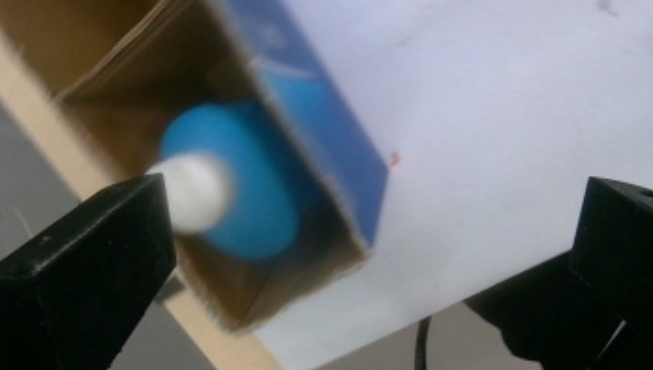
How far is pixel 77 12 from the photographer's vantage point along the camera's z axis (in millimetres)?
247

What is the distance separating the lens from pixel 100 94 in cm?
22.2

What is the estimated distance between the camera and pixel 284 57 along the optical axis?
230 mm

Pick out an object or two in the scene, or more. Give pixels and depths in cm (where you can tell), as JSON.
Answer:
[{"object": "bottle", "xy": [246, 183], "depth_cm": 18.4}, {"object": "box", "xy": [308, 98]}]

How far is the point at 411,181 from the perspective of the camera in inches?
13.69

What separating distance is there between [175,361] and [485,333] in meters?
1.000

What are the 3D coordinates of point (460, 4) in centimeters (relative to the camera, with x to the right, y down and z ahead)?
(10.1, -13.6, 30.1)

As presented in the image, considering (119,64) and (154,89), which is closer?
(119,64)

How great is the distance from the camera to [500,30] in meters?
0.302

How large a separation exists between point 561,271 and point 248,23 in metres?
0.415

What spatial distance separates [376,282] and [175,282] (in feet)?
0.731

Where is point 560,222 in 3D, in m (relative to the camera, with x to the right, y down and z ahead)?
(0.195, 0.031, 0.337)

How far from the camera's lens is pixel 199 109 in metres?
0.195

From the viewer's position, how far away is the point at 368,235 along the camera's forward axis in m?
0.204

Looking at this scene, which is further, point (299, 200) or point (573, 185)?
point (573, 185)

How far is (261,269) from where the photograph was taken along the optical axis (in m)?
0.269

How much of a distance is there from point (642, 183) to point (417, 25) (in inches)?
8.54

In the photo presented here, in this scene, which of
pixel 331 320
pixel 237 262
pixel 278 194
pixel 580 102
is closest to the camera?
pixel 278 194
